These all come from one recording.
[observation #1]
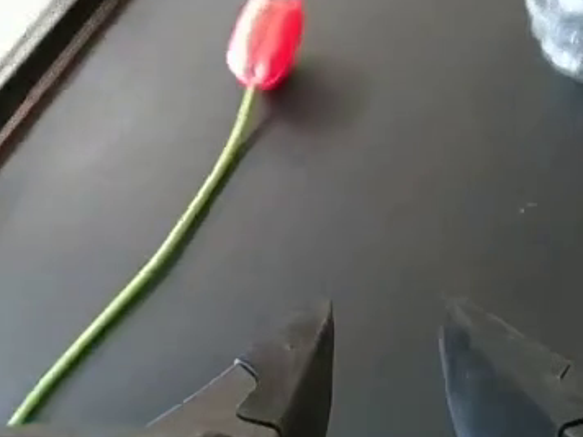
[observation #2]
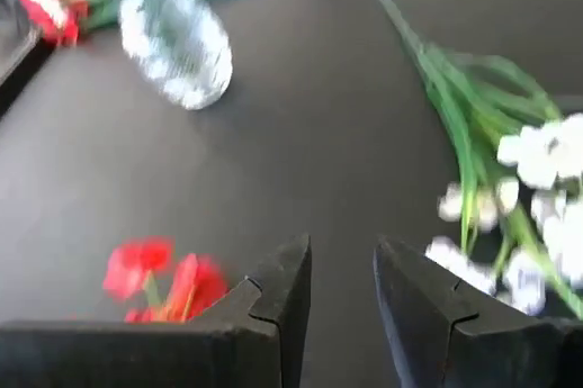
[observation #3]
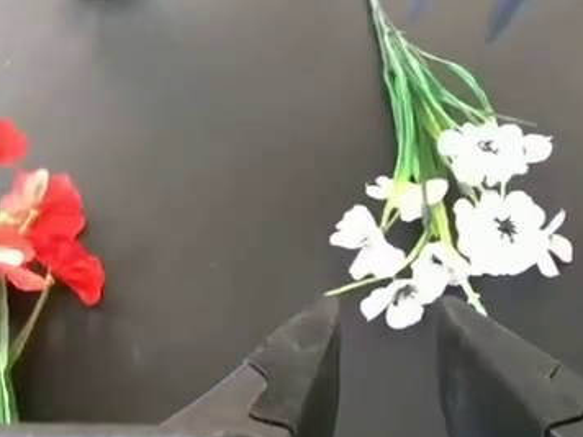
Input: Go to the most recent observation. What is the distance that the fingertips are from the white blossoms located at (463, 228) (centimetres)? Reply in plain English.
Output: It's 13.0 centimeters.
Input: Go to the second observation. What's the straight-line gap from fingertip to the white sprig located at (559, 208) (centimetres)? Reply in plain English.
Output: Looks like 12.7 centimeters.
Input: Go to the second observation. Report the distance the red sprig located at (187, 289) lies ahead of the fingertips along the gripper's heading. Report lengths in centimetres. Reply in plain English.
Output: 7.2 centimeters or so.
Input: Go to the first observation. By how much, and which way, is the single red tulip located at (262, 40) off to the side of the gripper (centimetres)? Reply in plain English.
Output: Something like 4.9 centimeters left.
